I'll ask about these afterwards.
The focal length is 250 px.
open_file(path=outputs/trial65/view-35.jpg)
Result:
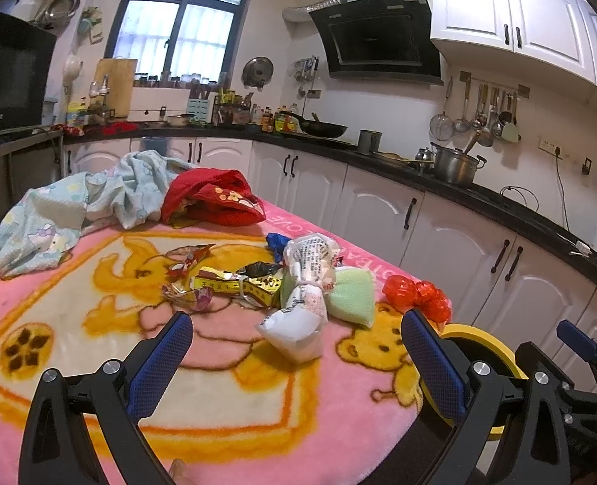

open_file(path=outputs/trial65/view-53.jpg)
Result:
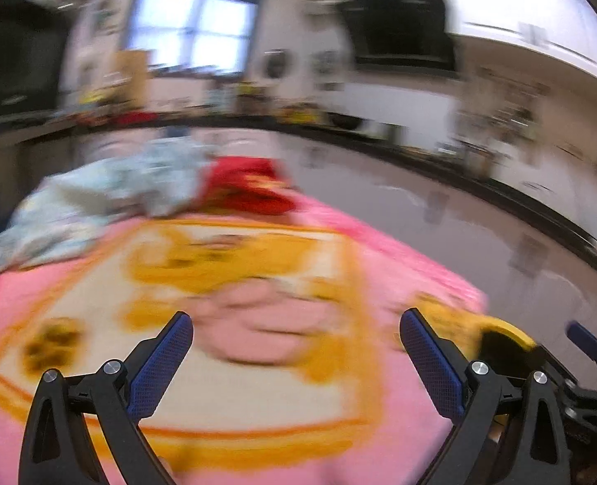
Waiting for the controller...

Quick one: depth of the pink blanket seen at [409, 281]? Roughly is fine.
415 millimeters
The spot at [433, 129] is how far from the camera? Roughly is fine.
1289 millimeters
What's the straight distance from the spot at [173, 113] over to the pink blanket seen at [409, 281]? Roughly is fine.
1974 millimeters
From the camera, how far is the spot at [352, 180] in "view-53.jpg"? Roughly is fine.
1209 millimeters
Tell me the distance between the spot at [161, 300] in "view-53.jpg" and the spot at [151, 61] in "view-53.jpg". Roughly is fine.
1966 millimeters
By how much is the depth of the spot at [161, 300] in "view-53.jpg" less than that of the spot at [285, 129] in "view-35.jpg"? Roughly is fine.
1643 millimeters
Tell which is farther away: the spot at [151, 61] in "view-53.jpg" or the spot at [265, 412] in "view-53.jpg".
the spot at [151, 61] in "view-53.jpg"
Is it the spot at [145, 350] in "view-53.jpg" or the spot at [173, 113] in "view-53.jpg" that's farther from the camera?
the spot at [173, 113] in "view-53.jpg"
